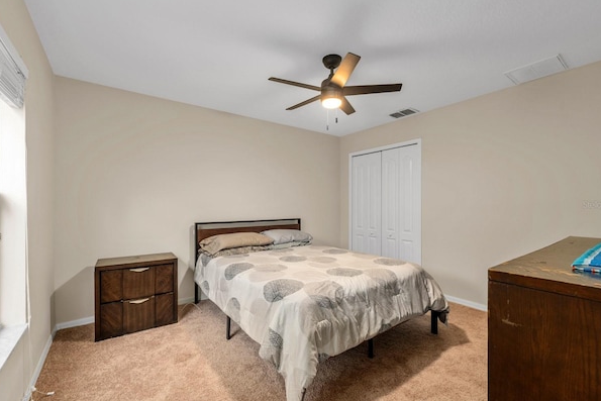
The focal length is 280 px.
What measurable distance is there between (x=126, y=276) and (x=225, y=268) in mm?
955

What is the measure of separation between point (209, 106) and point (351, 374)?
337 cm

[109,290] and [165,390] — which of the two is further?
[109,290]

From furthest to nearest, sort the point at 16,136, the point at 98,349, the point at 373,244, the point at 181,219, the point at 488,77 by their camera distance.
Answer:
the point at 373,244, the point at 181,219, the point at 488,77, the point at 98,349, the point at 16,136

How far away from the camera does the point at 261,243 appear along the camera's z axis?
137 inches

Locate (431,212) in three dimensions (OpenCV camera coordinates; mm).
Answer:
(1790, 168, 3810)

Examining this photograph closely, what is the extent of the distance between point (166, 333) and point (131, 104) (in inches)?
99.2

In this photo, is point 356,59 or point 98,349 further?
point 98,349

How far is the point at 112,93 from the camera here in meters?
3.07

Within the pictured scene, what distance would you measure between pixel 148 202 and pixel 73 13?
188 cm

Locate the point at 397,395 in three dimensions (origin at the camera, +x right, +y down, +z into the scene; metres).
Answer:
(0.64, 1.30, 1.83)

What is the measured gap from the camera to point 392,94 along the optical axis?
3224 mm

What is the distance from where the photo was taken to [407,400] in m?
1.79

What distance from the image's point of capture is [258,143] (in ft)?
13.6

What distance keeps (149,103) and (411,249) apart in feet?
12.9

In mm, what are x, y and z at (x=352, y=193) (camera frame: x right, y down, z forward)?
(916, -123, 4968)

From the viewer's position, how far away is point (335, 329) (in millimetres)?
1813

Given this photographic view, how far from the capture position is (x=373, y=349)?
2.33 meters

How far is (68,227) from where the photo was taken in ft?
9.20

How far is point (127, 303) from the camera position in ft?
8.68

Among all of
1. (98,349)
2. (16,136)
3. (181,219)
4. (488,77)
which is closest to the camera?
(16,136)

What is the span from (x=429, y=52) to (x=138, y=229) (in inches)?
136
